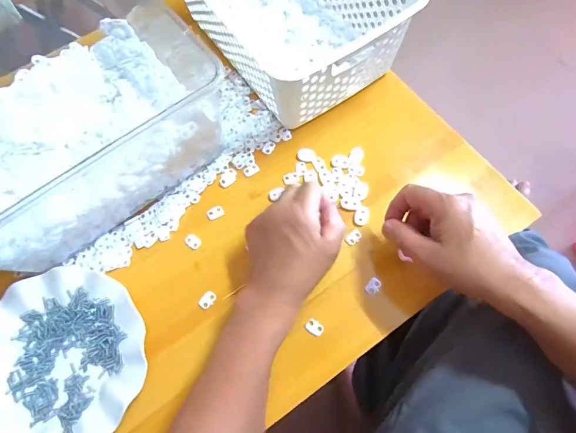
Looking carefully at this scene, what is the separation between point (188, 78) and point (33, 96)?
0.196 meters

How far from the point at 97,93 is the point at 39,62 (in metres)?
0.098

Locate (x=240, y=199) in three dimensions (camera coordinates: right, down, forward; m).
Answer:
(-0.057, -0.020, 0.431)

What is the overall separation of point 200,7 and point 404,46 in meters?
0.985

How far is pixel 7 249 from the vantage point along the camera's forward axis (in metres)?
0.342

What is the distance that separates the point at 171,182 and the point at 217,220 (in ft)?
0.241

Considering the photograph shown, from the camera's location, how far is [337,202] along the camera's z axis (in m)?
0.422

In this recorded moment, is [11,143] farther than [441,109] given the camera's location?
No

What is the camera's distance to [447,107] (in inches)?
45.50

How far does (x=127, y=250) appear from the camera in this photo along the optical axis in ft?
1.352

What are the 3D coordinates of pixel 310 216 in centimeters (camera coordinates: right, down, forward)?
(2.1, 0.0, 33.6)

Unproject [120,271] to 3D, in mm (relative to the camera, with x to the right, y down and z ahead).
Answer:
(-183, 60, 391)

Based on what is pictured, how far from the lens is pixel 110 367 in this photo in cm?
36.2

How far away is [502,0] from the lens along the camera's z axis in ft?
4.139

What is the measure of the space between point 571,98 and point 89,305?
1243 millimetres

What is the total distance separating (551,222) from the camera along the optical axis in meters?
1.068

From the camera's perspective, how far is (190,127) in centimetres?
37.5

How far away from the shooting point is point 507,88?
1052mm

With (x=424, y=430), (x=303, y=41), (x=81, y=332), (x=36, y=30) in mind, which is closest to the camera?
(x=424, y=430)

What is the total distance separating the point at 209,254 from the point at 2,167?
251mm

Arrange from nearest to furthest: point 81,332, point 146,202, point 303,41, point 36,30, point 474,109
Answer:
point 81,332
point 146,202
point 303,41
point 36,30
point 474,109

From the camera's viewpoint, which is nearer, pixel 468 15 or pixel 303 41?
pixel 303 41

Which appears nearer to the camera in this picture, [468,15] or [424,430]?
[424,430]
